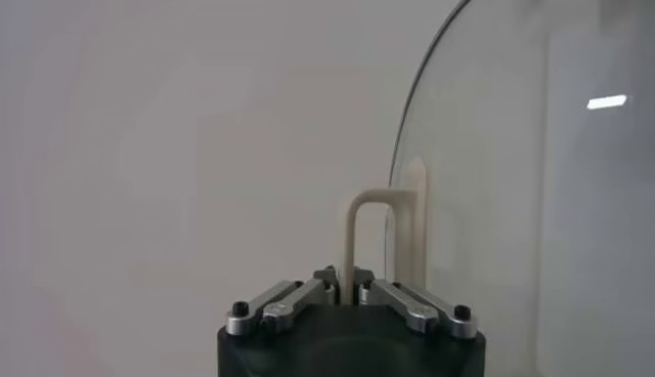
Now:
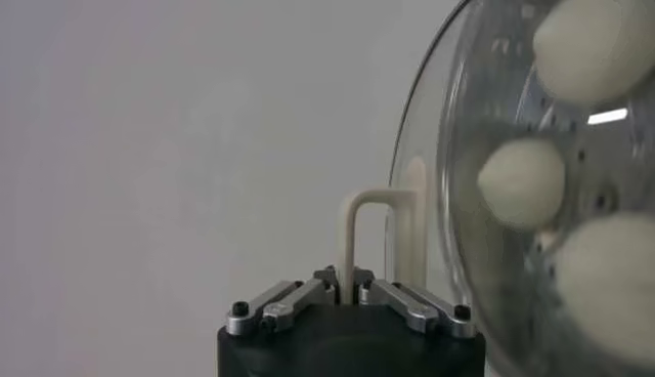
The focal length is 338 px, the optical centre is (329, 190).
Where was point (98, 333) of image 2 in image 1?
[138, 170]
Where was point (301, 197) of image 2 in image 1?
[315, 27]
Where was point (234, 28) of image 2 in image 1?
out of view
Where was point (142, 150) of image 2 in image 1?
out of view
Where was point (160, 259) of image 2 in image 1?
[186, 98]
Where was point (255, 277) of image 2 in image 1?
[275, 108]
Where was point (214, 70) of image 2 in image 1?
out of view
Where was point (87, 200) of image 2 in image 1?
[115, 46]
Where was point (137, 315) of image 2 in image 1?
[170, 151]
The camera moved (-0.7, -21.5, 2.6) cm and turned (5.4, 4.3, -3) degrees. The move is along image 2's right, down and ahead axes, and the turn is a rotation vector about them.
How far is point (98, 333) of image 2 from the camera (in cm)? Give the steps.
Match in image 1: (138, 170)
Lens distortion: small
Without the rotation = (138, 170) rotated by (-5.4, -4.3, 3) degrees = (104, 191)
Shift in y = 191 - 333 = -142 px
Pixels from centre = 191 - 190 = 1 px
Depth = (focal length * move down - pixels from centre * move ahead) / shift = (338 * (-21.5) - 1 * 2.6) / (-142) = (-7267 - 2.6) / (-142) = -7269.6 / (-142) = 51.2 cm
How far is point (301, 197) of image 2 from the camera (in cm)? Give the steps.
Match in image 1: (315, 27)
Lens distortion: small
Without the rotation = (315, 27) rotated by (-5.4, -4.3, 3) degrees = (298, 63)
Shift in y = 63 - 197 = -134 px
Pixels from centre = 63 - 190 = -127 px
Depth = (focal length * move down - pixels from centre * move ahead) / shift = (338 * (-21.5) - (-127) * 2.6) / (-134) = (-7267 - (-330.2)) / (-134) = -6936.8 / (-134) = 51.8 cm
